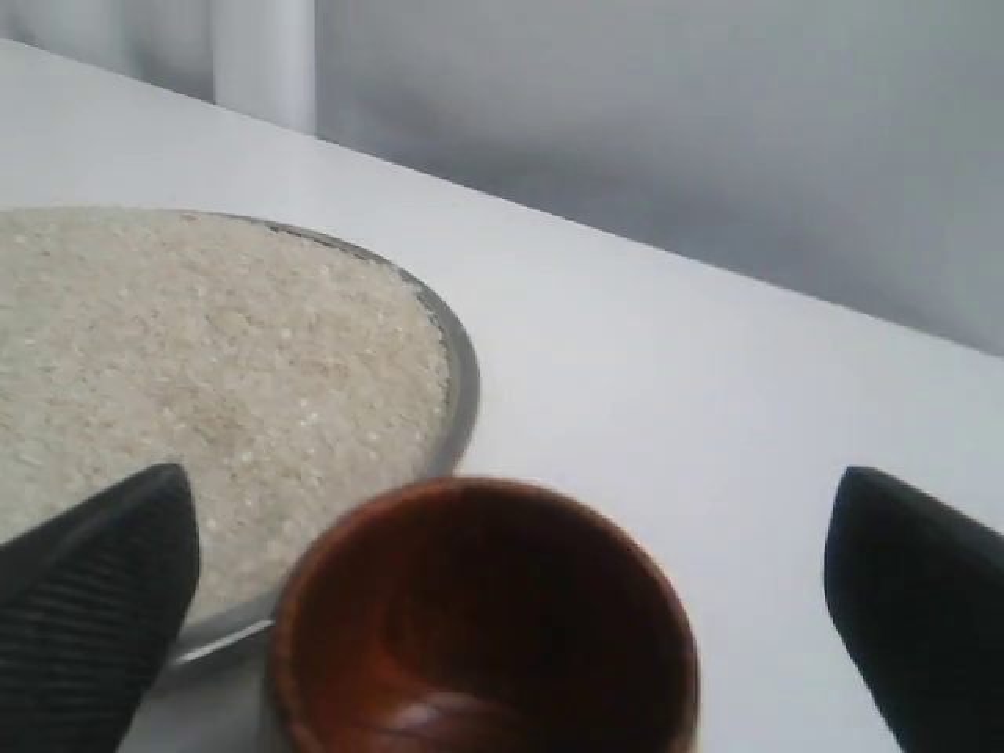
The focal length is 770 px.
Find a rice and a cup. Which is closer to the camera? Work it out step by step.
Rice: pixel (248, 353), depth ~ 27.7 cm
Cup: pixel (468, 615), depth ~ 15.6 cm
Comparison: 15.6 < 27.7
Closer to the camera: cup
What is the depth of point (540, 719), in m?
0.15
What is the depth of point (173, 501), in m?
0.09
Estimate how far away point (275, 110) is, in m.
0.56
